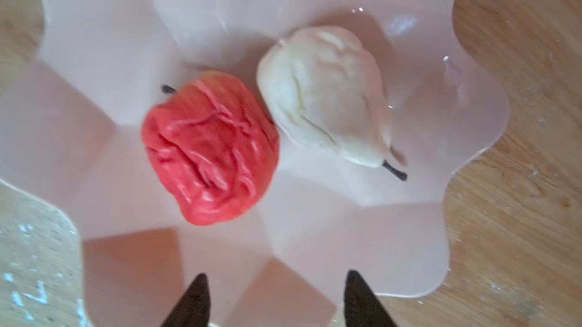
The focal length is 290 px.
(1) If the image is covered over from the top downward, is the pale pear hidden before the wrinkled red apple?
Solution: yes
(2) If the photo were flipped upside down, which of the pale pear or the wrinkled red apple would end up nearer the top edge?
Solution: the wrinkled red apple
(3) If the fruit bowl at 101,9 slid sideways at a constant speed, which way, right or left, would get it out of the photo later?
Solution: right
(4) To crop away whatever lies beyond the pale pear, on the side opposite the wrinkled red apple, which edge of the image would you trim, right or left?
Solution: right
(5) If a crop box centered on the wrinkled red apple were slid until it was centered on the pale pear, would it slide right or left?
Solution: right
